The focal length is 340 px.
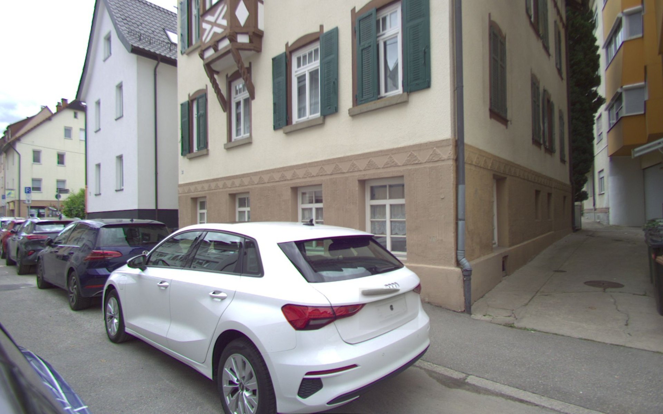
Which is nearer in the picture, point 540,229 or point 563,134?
point 540,229

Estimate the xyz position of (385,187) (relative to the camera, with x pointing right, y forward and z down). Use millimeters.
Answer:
(1081, 6293, -330)

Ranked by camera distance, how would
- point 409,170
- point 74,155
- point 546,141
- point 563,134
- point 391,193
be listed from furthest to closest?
point 74,155 → point 563,134 → point 546,141 → point 391,193 → point 409,170

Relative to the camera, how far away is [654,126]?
12.0 metres

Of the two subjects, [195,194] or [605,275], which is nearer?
[605,275]

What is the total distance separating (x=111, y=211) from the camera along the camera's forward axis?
15065 mm

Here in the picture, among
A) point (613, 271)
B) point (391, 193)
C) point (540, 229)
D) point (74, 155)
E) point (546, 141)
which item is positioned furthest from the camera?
point (74, 155)

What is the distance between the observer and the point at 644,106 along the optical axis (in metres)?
13.9

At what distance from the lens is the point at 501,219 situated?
712 centimetres

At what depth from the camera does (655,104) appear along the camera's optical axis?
474 inches

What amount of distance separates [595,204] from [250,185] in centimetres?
2294

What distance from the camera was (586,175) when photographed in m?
15.0

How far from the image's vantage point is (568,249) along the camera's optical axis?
377 inches

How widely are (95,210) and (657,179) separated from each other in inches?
1016

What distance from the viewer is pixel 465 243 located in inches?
202

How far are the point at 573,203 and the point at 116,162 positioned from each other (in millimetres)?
19228

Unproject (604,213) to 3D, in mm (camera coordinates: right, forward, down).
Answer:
(14962, 18528, 403)

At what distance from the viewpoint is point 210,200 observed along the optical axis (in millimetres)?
9812

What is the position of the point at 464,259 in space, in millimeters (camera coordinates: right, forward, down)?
(2033, 5064, 764)

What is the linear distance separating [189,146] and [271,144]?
4037 millimetres

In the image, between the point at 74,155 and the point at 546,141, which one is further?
the point at 74,155

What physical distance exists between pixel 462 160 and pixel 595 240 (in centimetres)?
925

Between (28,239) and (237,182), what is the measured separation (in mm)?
5484
